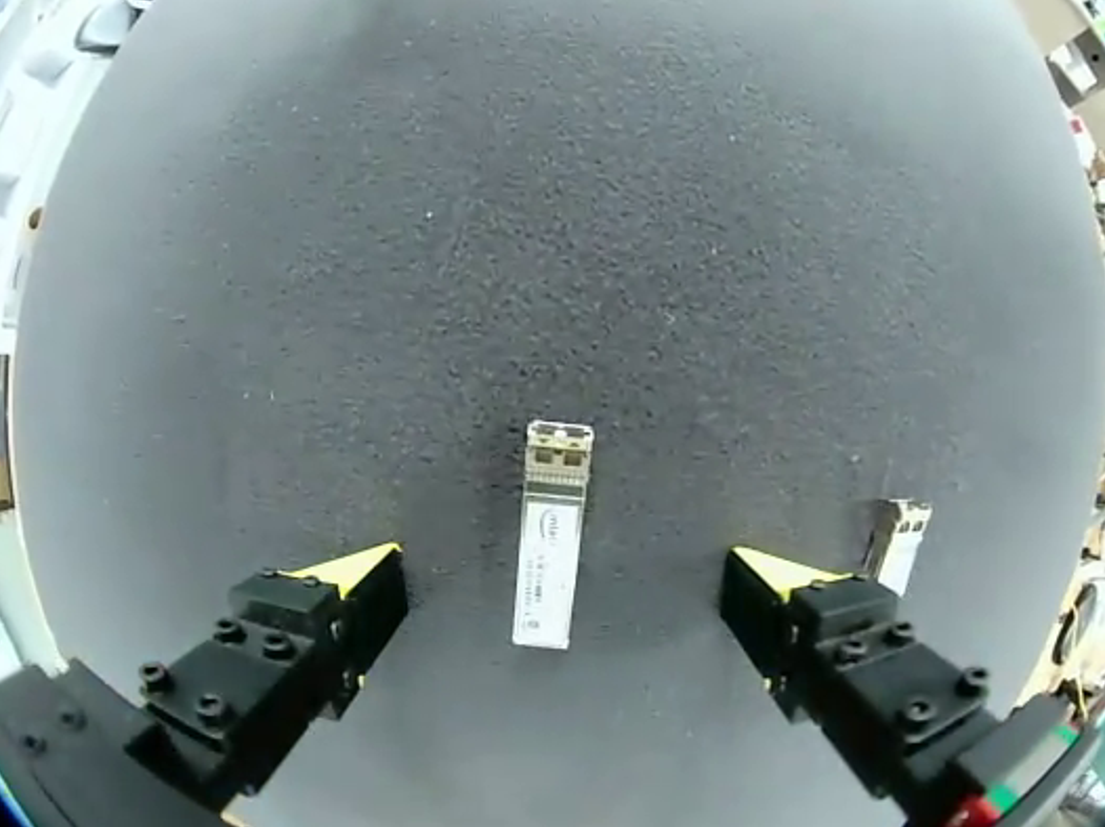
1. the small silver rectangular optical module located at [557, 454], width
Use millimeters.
12 millimeters
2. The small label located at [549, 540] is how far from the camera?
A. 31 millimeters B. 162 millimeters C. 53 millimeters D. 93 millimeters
D. 93 millimeters
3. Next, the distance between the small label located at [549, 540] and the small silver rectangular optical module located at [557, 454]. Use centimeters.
1.9 centimeters
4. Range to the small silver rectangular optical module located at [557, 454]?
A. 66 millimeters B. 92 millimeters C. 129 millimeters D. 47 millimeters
B. 92 millimeters
